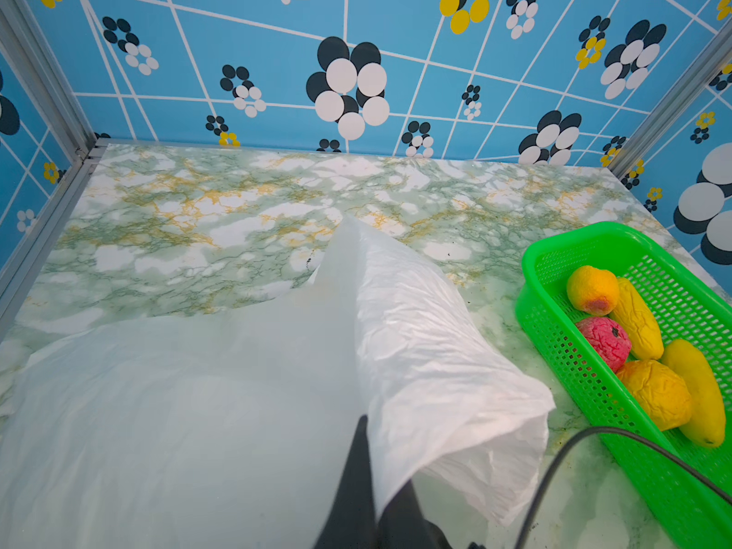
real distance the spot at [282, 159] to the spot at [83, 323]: 14.5 inches.
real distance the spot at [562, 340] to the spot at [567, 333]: 1.2 inches.
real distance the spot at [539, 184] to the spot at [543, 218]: 4.3 inches.
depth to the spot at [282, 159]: 22.4 inches.
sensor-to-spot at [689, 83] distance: 24.3 inches.
